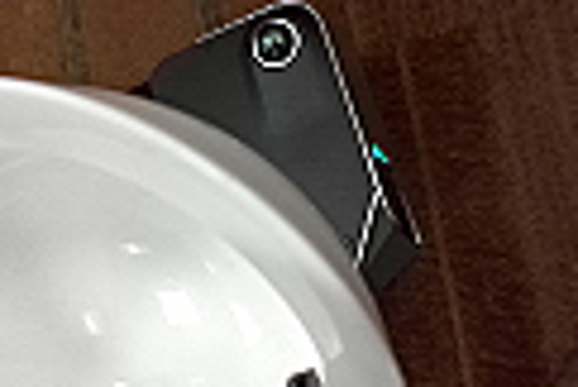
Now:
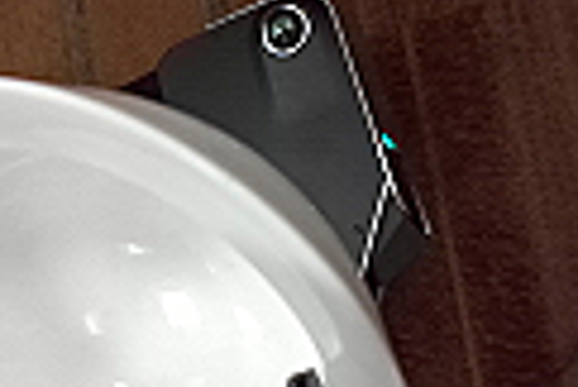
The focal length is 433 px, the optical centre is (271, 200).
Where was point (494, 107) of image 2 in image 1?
[488, 126]
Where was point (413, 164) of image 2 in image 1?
[408, 182]
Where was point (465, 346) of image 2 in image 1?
[460, 362]
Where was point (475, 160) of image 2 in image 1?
[469, 178]
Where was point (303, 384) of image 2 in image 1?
on the gripper
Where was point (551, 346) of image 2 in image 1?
[544, 362]
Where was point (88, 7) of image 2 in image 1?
[84, 21]
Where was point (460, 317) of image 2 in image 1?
[455, 333]
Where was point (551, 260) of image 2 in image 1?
[544, 277]
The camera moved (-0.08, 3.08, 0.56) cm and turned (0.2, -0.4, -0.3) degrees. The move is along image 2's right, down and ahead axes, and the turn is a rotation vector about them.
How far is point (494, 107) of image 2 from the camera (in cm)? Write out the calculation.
In image 1: (488, 126)
Lens distortion: small
Corrected for the turn = (488, 126) rotated by (-0.2, 0.4, 0.3) degrees = (492, 128)
Parallax in y = 128 − 107 = 21 px
Pixels from centre = 128 − 200 = -72 px
Depth = (focal length × move down − pixels from centre × move ahead) / parallax = (433 × 3.08 − (-72) × 0.56) / 21 = (1333.64 − (-40.32)) / 21 = 1373.96 / 21 = 65.4 cm
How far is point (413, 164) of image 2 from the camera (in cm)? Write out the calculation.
In image 1: (408, 182)
Lens distortion: small
Corrected for the turn = (408, 182) rotated by (-0.2, 0.4, 0.3) degrees = (411, 184)
Parallax in y = 184 − 164 = 20 px
Pixels from centre = 184 − 200 = -16 px
Depth = (focal length × move down − pixels from centre × move ahead) / parallax = (433 × 3.08 − (-16) × 0.56) / 20 = (1333.64 − (-8.96)) / 20 = 1342.6 / 20 = 67.1 cm
